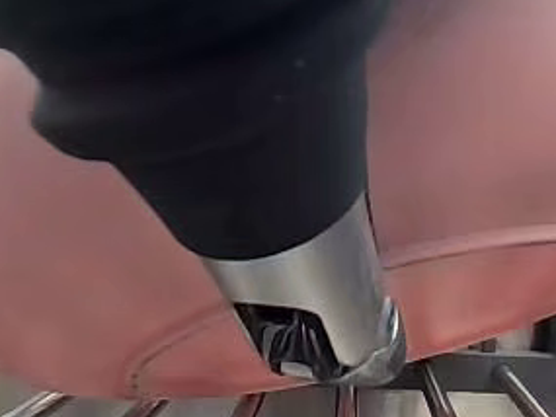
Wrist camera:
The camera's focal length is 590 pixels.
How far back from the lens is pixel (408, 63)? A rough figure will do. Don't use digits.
eight centimetres

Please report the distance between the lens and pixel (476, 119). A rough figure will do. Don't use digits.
eight centimetres

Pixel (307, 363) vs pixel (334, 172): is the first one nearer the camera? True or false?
false

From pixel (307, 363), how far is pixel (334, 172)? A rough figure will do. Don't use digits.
four centimetres

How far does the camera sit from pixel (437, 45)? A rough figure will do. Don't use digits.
eight centimetres

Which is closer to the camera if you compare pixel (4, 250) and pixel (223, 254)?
pixel (223, 254)

